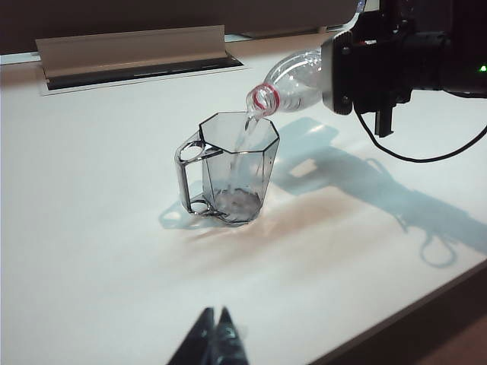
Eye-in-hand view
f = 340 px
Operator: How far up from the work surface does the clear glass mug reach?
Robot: 0.108 metres
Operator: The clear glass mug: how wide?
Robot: 0.097 metres
